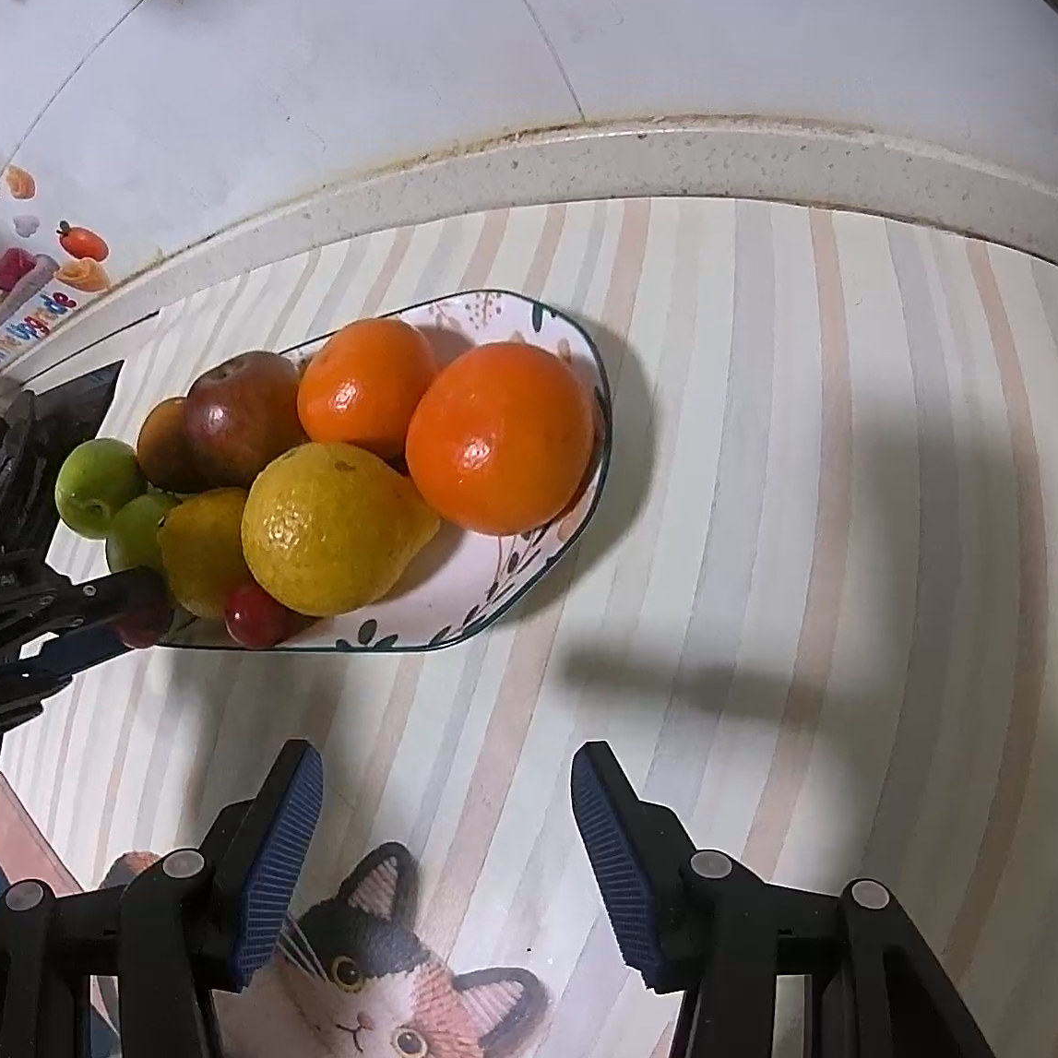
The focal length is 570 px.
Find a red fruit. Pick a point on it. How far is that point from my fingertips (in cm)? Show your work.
Where the fingertips would meet: at (449, 766), depth: about 12.9 cm
Red fruit: at (255, 619), depth: about 19.8 cm
Ahead = object depth - fingertip depth = 19.8 - 12.9 = 6.9 cm
Right of the fingertips: about -6.9 cm
Down from the fingertips: about -3.3 cm
Straight-line distance = sqrt(ahead^2 + right^2 + down^2) = sqrt(6.9^2 + (-6.9)^2 + (-3.3)^2) = 10.3 cm
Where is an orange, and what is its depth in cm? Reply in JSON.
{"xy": [502, 432], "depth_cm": 15.2}
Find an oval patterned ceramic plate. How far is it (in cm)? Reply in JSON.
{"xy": [466, 577], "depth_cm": 19.7}
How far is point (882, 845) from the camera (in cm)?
12.0
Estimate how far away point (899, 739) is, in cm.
12.6
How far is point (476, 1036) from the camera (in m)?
0.159
